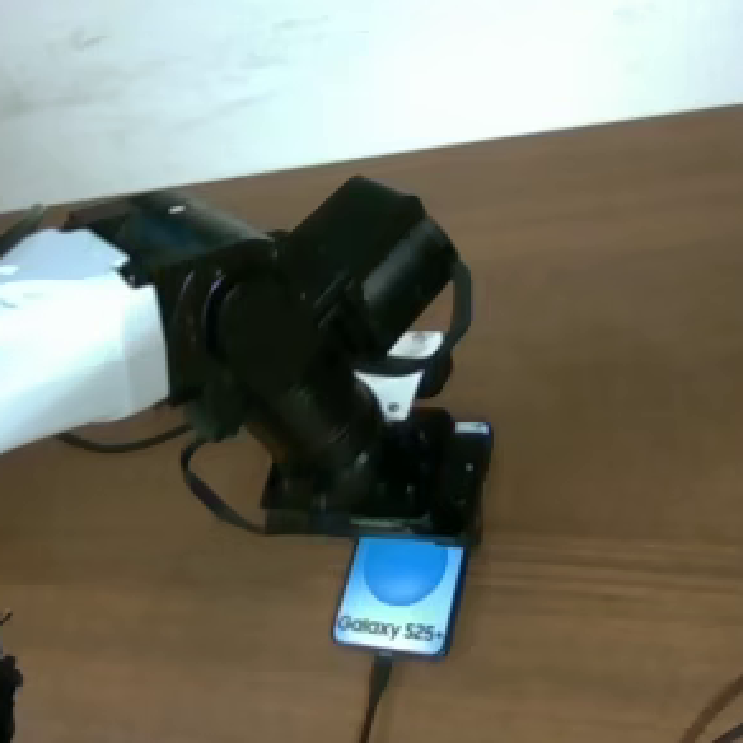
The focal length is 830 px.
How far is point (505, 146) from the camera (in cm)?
74.0
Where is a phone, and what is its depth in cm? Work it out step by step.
Location: (405, 571)
Edges: (344, 585), (457, 605)
Span in pixels = √((457 - 344)² + (605 - 585)²) = 115 px
Actual span ≈ 7.1 cm
Distance = focal length · actual span / span in pixels = 830 · 7.1 / 115 = 51.2 cm
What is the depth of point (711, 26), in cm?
63.5
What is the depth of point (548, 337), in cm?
59.7
